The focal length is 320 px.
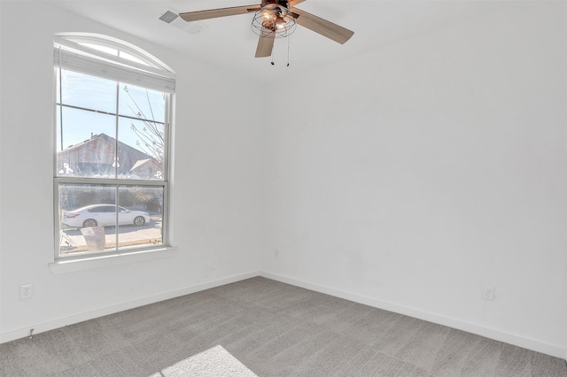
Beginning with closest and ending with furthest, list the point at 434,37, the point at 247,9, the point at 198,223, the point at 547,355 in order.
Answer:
the point at 247,9 < the point at 547,355 < the point at 434,37 < the point at 198,223

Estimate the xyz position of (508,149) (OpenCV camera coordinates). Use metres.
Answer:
(1.84, -0.32, 2.62)

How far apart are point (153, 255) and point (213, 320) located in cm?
98

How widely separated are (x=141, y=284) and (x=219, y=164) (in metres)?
1.61

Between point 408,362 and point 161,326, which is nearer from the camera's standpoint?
point 408,362

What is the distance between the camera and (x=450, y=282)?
291 centimetres

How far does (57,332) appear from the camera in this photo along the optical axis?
8.71 ft

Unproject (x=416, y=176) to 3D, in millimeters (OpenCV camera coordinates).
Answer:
(1294, -116, 3121)

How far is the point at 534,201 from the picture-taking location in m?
2.52

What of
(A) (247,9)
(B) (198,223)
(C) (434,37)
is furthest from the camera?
(B) (198,223)

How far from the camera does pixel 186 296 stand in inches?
142

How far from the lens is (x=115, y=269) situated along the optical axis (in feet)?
10.2

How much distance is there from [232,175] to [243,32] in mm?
1750

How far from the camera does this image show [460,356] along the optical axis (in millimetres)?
2422

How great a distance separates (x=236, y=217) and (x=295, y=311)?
59.1 inches

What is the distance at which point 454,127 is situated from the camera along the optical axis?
2.89 meters

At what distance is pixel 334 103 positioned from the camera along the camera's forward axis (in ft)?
12.4

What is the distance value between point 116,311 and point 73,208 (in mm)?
1061

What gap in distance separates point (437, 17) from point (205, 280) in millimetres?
3614

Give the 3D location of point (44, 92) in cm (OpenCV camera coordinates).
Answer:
(-197, -79, 265)

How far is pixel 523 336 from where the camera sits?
8.37 feet

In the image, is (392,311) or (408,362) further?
(392,311)
